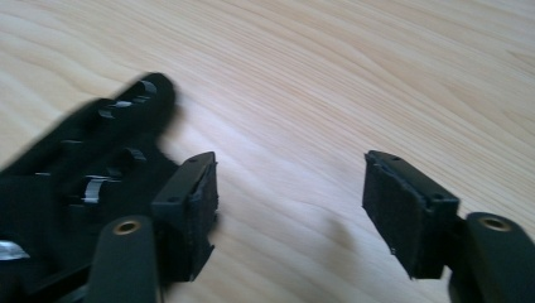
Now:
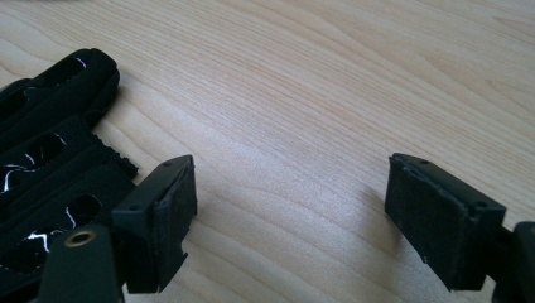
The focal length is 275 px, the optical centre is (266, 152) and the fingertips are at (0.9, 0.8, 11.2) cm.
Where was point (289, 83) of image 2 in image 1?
[326, 107]
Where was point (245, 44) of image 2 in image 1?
[285, 70]
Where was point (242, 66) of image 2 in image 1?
[284, 89]
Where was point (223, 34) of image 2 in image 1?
[265, 59]
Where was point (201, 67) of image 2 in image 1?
[247, 89]
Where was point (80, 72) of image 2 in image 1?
[147, 93]
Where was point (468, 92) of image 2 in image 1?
[486, 121]
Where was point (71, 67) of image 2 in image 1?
[140, 89]
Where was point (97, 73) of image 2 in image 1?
[161, 94]
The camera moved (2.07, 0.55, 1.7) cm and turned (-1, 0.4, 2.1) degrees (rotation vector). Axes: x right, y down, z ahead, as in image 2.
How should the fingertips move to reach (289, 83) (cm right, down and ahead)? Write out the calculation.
In image 1: (326, 107)
Lens distortion: small
Corrected for the turn = (326, 107) rotated by (1, -0.4, -2.1) degrees = (322, 100)
Shift in x = 322 − 289 = 33 px
Pixels from centre = 322 − 266 = 56 px
Depth = (focal length × move right − pixels from centre × move ahead) ÷ shift = (275 × 2.07 − 56 × 1.7) ÷ 33 = (569.25 − 95.2) ÷ 33 = 474.05 ÷ 33 = 14.4 cm
Right of the camera = (x − centre x) × depth ÷ focal length = (289 − 266) × 14.4 ÷ 275 = 1.2 cm
Down from the camera = (y − centre y) × depth ÷ focal length = (83 − 152) × 14.4 ÷ 275 = -3.6 cm
From the fingertips = (right, down, depth) − fingertips = (1.2, -3.6, 14.4) − (0.9, 0.8, 11.2) = (0.3, -4.4, 3.2) cm
Is that point where the fingertips would close? no
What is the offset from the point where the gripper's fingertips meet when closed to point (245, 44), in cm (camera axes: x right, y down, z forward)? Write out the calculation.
In image 1: (285, 70)
Lens distortion: small
Corrected for the turn = (285, 70) rotated by (1, -0.4, -2.1) degrees = (280, 64)
Shift in x = 280 − 245 = 35 px
Pixels from centre = 280 − 266 = 14 px
Depth = (focal length × move right − pixels from centre × move ahead) ÷ shift = (275 × 2.07 − 14 × 1.7) ÷ 35 = (569.25 − 23.8) ÷ 35 = 545.45 ÷ 35 = 15.6 cm
Right of the camera = (x − centre x) × depth ÷ focal length = (245 − 266) × 15.6 ÷ 275 = -1.2 cm
Down from the camera = (y − centre y) × depth ÷ focal length = (44 − 152) × 15.6 ÷ 275 = -6.1 cm
From the fingertips = (right, down, depth) − fingertips = (-1.2, -6.1, 15.6) − (0.9, 0.8, 11.2) = (-2.1, -6.9, 4.4) cm
Is that point where the fingertips would close? no
